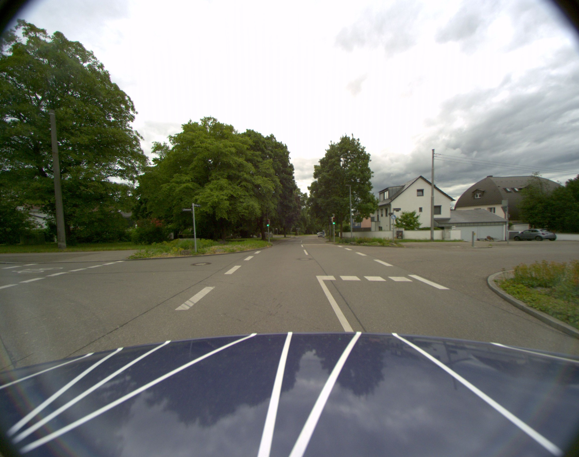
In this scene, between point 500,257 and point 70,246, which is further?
point 70,246

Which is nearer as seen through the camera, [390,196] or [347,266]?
[347,266]

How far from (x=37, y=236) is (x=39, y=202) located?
5622 mm

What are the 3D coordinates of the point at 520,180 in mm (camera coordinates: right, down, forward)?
(41209, -8995, 36493)

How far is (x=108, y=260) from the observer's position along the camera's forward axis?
35.3 feet

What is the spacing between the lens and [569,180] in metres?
27.3

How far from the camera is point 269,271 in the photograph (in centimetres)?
790

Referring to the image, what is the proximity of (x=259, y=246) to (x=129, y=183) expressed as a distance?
39.4 feet

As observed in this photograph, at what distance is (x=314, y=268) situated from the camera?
28.2ft

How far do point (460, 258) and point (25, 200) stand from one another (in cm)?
2603

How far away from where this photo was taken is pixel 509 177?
3770 centimetres

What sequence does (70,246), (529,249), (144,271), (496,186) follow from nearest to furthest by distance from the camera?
1. (144,271)
2. (529,249)
3. (70,246)
4. (496,186)

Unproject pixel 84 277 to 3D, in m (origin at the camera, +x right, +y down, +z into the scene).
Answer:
(-7.36, 1.67, 7.28)

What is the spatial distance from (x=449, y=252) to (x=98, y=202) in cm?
2790

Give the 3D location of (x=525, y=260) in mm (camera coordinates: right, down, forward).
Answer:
(11980, 1509, 10375)

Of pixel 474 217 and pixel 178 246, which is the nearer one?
pixel 178 246

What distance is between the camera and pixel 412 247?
54.3 ft

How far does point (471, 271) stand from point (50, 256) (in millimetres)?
21824

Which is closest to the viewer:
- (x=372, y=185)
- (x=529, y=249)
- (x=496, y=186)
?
(x=529, y=249)

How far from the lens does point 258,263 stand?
31.7 ft

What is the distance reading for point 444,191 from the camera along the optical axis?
28.3 m

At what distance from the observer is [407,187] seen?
29.4m

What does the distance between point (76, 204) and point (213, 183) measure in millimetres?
10213
